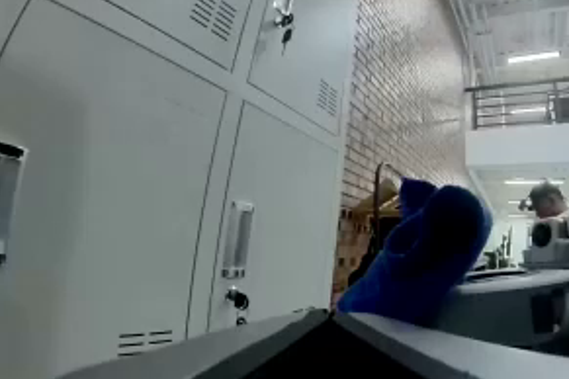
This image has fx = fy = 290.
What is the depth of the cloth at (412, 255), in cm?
12.3
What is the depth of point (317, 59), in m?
0.58
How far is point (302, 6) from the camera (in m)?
0.54
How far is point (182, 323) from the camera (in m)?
0.32
